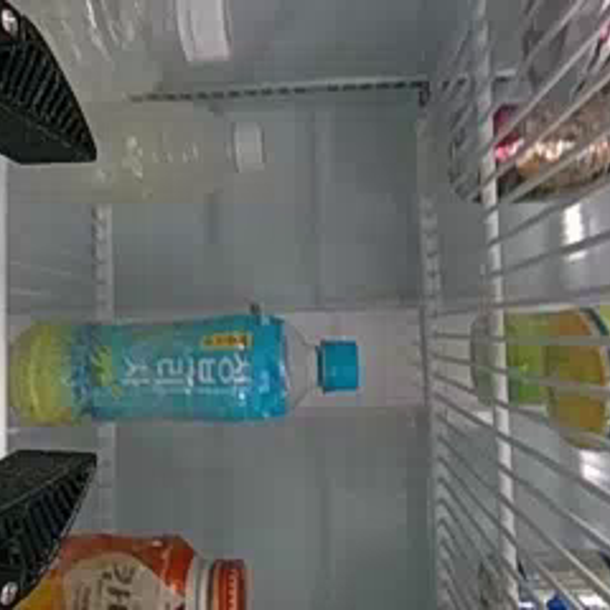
Along the camera's viewing axis, the cap @ [339, 352] is 32.6 cm out.
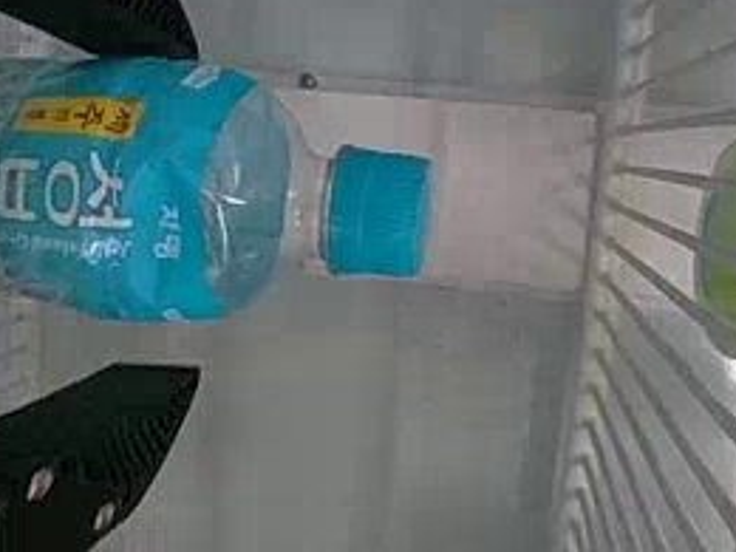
Along the camera's viewing axis, the blue-capped bottle is 13.5 cm out.
